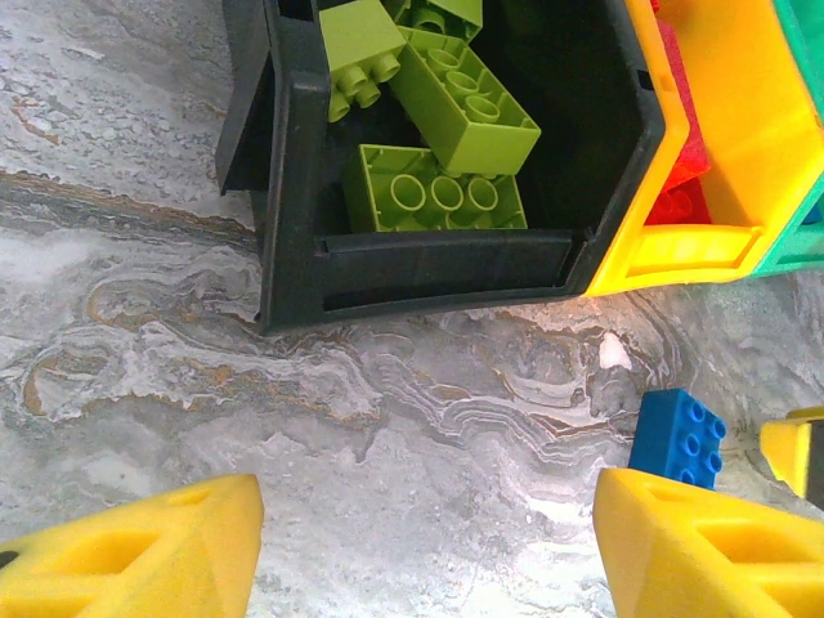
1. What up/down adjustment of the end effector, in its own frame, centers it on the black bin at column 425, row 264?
Move the gripper 0.9in up.
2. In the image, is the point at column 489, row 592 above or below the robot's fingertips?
The point at column 489, row 592 appears below the robot's fingertips in the image.
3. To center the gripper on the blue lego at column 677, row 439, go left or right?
I'm going with right.
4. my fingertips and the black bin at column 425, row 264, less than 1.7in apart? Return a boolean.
False
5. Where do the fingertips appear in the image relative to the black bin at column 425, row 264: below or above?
The fingertips appear below the black bin at column 425, row 264 in the image.
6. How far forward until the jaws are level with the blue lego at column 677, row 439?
Approx. 4.0in.
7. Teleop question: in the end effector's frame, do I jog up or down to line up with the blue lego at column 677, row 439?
The gripper should go down.
